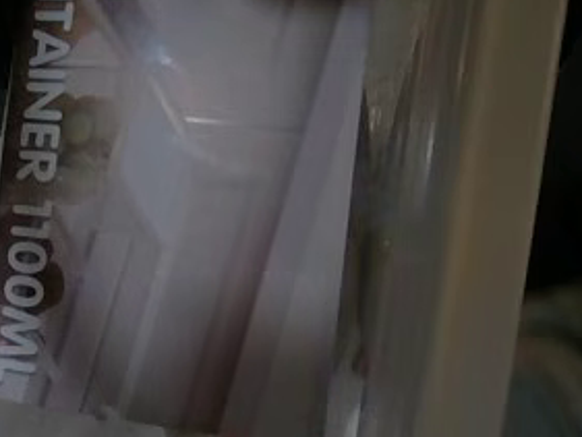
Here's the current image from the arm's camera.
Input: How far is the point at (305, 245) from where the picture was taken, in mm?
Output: 81 mm
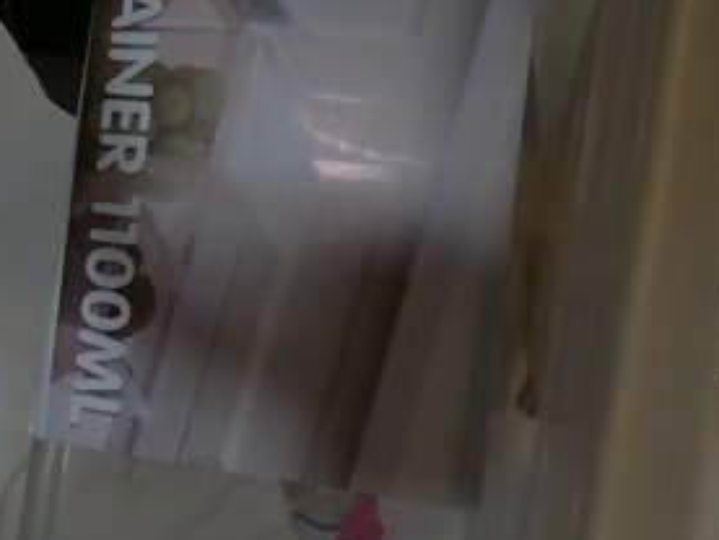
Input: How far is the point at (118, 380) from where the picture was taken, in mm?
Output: 86 mm
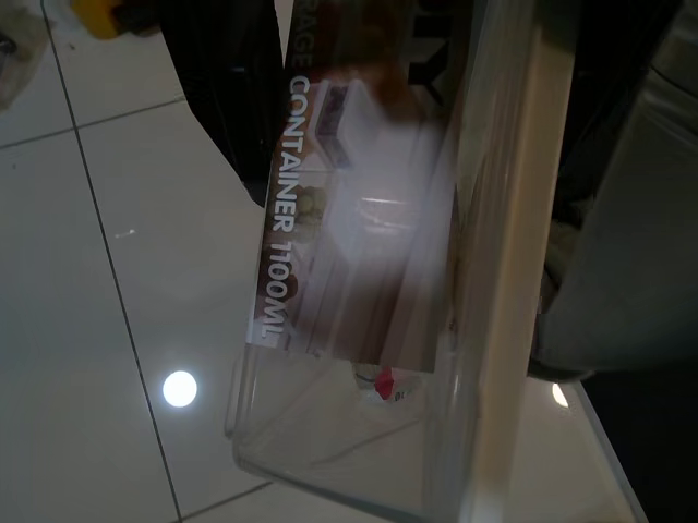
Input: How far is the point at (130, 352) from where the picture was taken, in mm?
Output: 742 mm
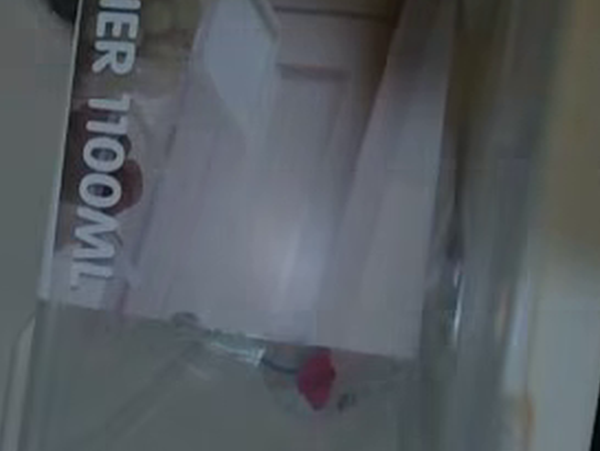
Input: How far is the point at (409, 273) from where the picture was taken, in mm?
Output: 91 mm
